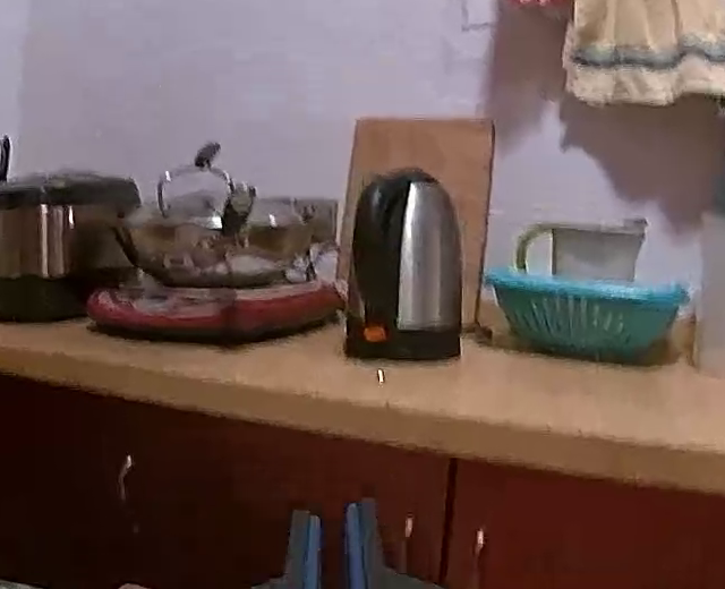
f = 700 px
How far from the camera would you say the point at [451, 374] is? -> 79.2 centimetres
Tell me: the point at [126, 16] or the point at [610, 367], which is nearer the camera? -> the point at [610, 367]
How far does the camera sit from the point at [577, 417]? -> 63.5 centimetres
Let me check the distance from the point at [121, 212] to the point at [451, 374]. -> 66.7 centimetres
